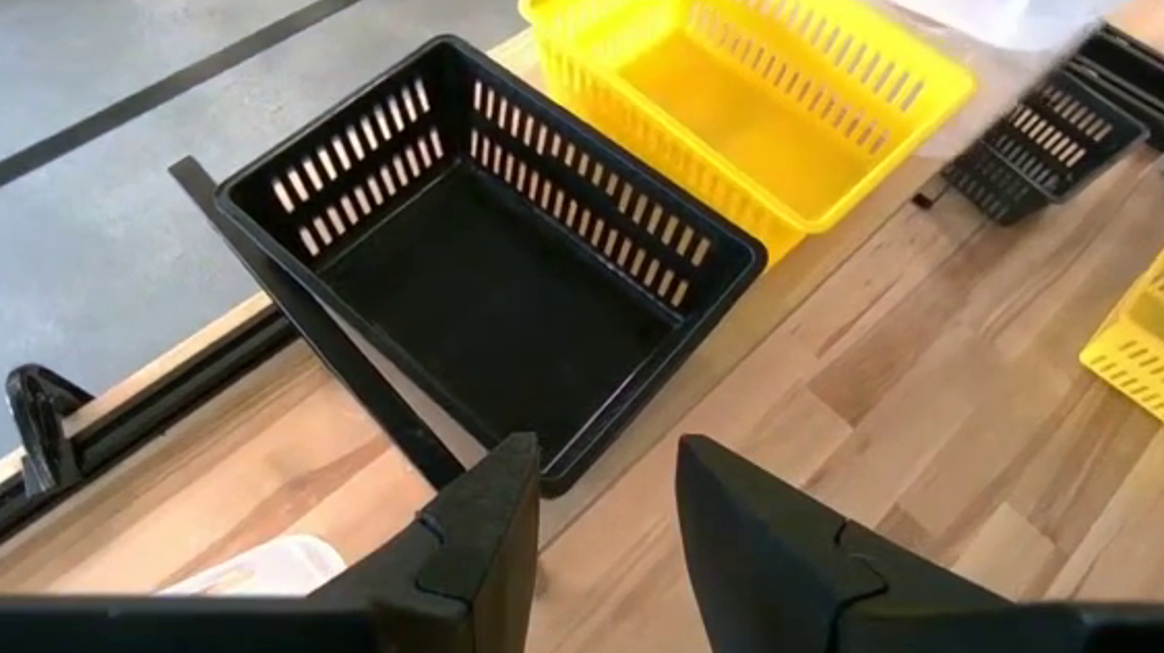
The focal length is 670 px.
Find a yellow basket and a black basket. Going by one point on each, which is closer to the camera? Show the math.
Yellow basket: pixel (741, 73), depth ~ 34.8 cm
Black basket: pixel (1053, 145), depth ~ 49.6 cm
Depths: 34.8 < 49.6
Closer: yellow basket
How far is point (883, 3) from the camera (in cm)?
29.6
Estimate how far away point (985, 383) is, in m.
0.43
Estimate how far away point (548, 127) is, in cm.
25.2
